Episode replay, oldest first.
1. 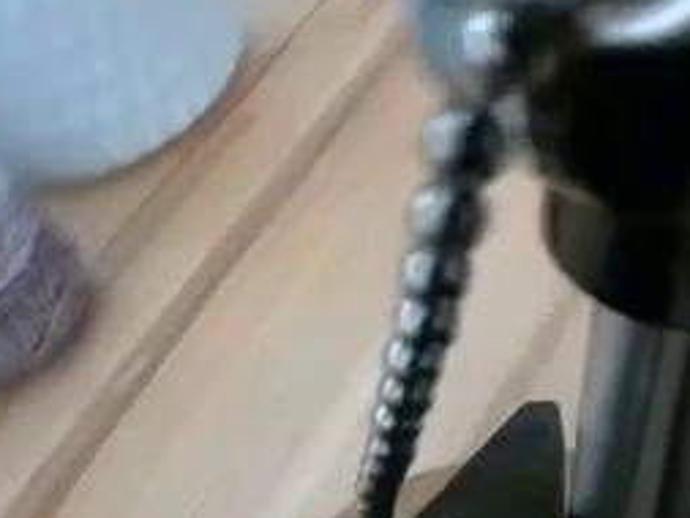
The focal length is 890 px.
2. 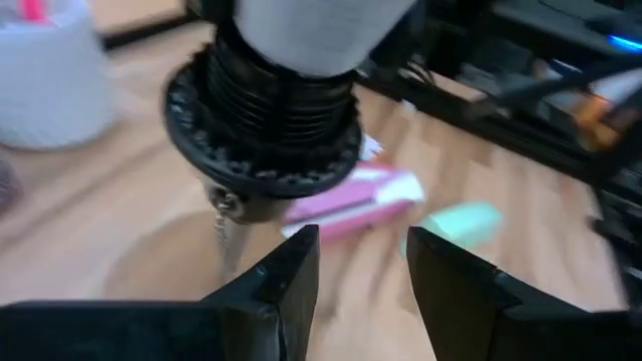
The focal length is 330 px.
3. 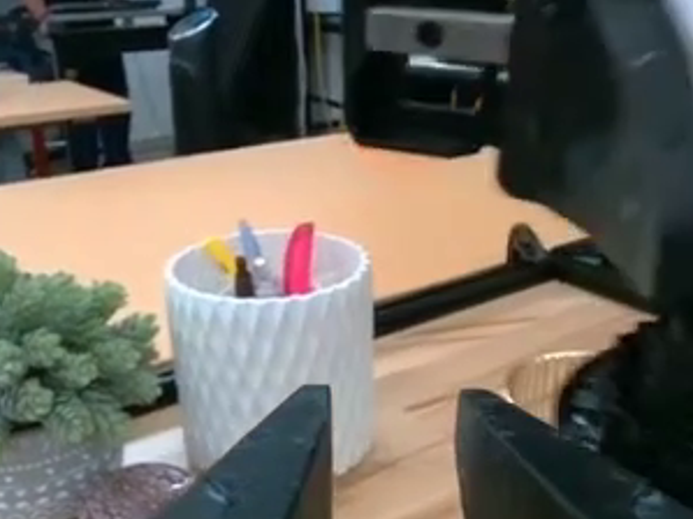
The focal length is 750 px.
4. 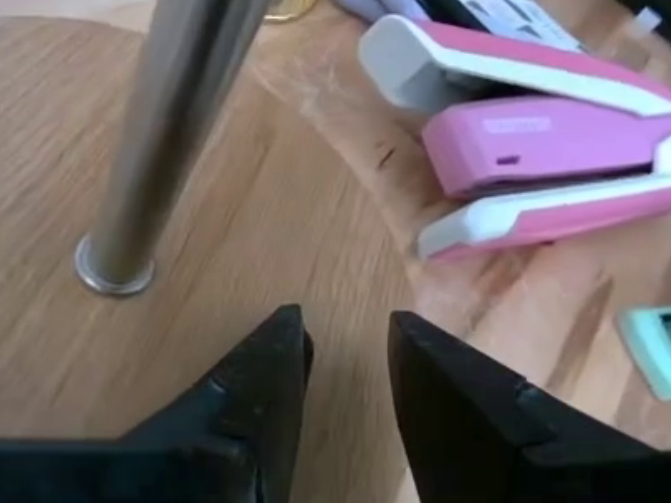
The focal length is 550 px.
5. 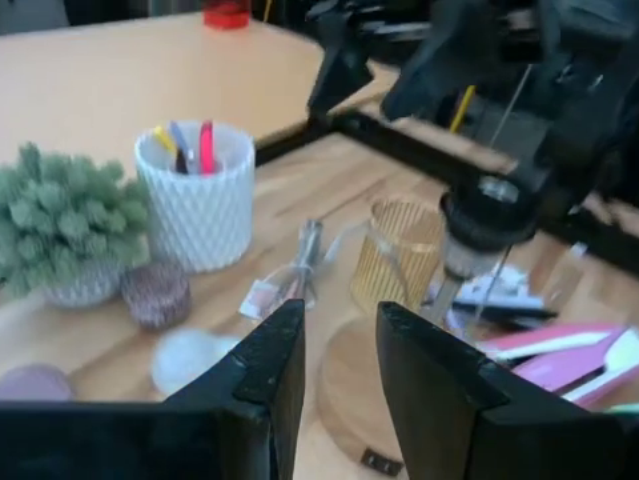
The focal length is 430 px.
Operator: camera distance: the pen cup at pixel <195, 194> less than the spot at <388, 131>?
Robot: yes
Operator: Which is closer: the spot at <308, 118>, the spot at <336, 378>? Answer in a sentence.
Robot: Of the spot at <308, 118> and the spot at <336, 378>, the camera is closer to the spot at <336, 378>.
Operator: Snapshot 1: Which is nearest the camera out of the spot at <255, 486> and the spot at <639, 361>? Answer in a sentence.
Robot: Weighing the spot at <255, 486> against the spot at <639, 361> for camera distance, the nearer is the spot at <639, 361>.
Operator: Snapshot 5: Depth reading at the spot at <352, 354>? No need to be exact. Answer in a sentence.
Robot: The range from the camera to the spot at <352, 354> is 39 centimeters.
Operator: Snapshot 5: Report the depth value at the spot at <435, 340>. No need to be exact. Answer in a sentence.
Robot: The spot at <435, 340> is at a depth of 8 centimeters.
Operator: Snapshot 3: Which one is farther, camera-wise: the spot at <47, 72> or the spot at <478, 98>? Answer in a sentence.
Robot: Between the spot at <478, 98> and the spot at <47, 72>, the one that lies farther from the camera is the spot at <47, 72>.
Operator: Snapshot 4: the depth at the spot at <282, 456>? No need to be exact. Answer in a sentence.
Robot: From the lens, the spot at <282, 456> is about 8 centimeters away.
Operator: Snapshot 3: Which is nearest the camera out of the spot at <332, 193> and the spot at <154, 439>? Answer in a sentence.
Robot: Looking at the spot at <332, 193> and the spot at <154, 439>, the camera sits closer to the spot at <154, 439>.
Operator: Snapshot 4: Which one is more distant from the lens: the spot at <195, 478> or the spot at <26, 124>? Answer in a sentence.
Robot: For the spot at <195, 478> versus the spot at <26, 124>, the deeper object is the spot at <26, 124>.
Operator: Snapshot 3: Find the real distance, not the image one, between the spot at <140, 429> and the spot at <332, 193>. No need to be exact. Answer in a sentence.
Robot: distance from the spot at <140, 429> to the spot at <332, 193> is roughly 65 centimeters
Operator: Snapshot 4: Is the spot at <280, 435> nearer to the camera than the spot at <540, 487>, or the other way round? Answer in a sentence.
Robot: Between the spot at <540, 487> and the spot at <280, 435>, the lens is nearest to the spot at <540, 487>.
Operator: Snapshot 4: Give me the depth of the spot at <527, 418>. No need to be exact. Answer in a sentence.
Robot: The scene depth at the spot at <527, 418> is 6 centimeters.
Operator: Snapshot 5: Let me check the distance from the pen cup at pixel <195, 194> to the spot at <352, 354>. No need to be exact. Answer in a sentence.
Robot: In the real scene, the pen cup at pixel <195, 194> and the spot at <352, 354> are separated by 21 centimeters, point to point.
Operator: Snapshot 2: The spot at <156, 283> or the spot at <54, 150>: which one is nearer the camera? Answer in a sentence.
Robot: In the depth comparison of the spot at <156, 283> and the spot at <54, 150>, the closer one is the spot at <156, 283>.
